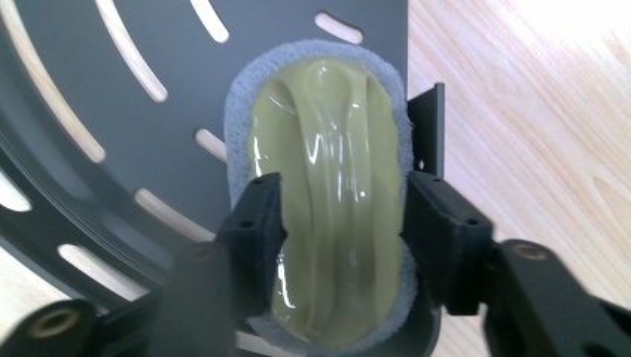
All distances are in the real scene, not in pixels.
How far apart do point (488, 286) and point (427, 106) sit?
0.07 m

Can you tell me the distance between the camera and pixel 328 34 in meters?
0.16

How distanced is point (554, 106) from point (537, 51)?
1.21 inches

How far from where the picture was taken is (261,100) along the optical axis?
0.374ft

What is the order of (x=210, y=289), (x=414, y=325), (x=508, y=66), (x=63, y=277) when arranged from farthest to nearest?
(x=508, y=66) > (x=414, y=325) > (x=63, y=277) > (x=210, y=289)

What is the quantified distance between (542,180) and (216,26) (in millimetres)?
187

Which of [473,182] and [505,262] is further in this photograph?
[473,182]

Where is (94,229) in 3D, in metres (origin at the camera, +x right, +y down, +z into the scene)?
(-0.104, 0.024, 0.151)

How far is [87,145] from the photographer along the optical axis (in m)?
0.15

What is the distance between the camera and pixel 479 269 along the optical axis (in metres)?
0.07

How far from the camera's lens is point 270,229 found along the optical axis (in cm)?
8.2

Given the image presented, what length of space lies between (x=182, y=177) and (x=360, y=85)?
0.318 ft

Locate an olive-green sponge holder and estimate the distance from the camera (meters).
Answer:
[335, 149], 0.103 meters

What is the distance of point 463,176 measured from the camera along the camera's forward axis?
17.1 centimetres

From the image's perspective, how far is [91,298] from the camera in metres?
0.12

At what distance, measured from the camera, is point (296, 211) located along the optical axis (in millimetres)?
109

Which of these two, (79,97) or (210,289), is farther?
(79,97)

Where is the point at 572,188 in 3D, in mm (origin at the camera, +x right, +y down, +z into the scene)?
(142, 6, 177)
